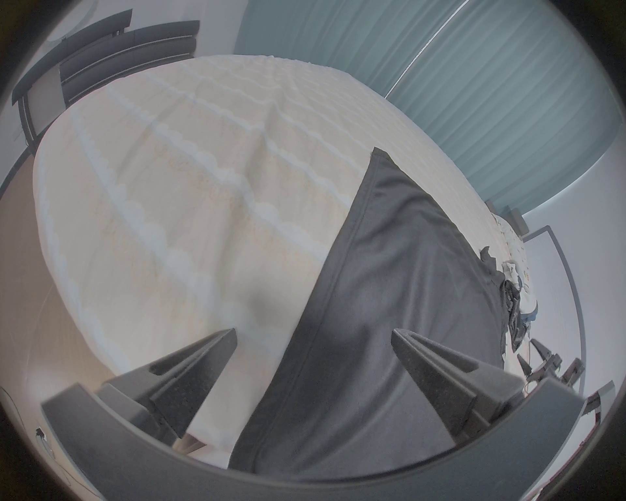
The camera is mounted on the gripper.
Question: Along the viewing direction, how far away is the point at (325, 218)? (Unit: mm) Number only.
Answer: 158

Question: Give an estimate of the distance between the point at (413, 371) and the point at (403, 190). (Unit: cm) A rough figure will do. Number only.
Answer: 24

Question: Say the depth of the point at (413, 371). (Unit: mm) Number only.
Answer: 65

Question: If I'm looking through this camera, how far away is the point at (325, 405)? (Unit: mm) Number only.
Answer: 89

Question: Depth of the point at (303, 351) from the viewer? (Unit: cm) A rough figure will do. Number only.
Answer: 10

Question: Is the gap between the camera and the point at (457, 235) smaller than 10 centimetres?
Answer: no

